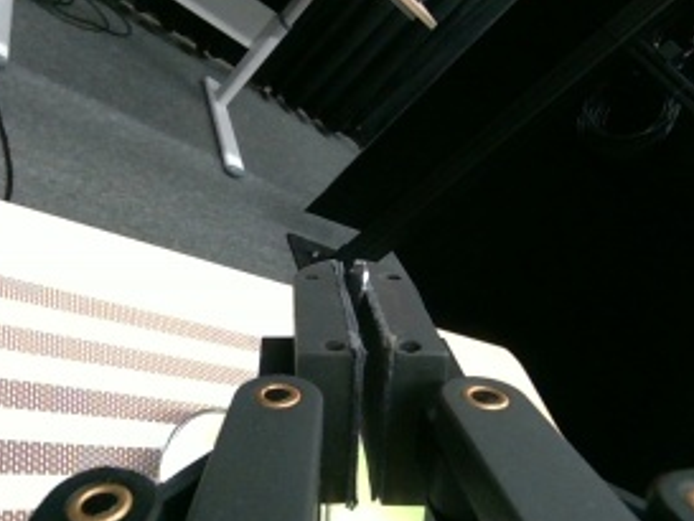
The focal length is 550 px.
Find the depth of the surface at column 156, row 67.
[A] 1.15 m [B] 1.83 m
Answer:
[B] 1.83 m
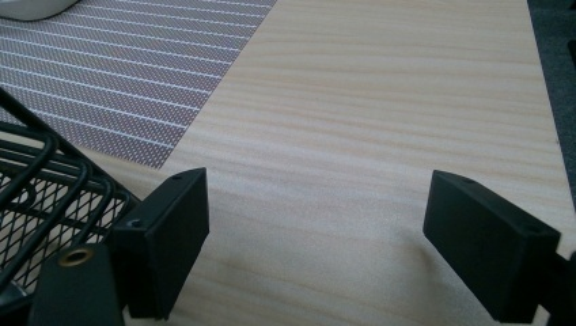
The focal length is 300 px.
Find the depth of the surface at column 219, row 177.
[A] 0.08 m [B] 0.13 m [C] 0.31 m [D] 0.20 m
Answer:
[B] 0.13 m
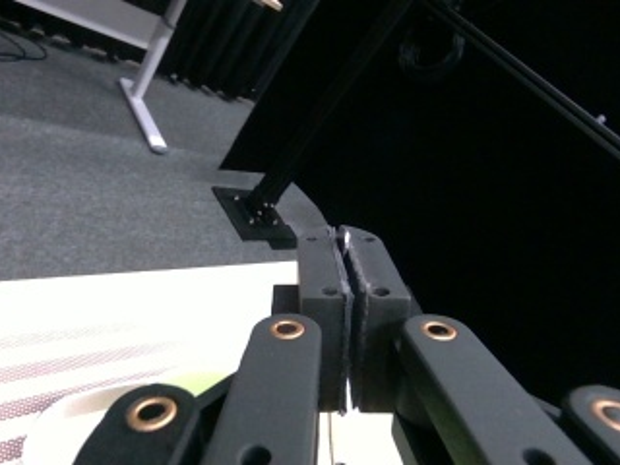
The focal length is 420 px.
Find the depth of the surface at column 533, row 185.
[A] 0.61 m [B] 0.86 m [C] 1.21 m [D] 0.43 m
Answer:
[C] 1.21 m
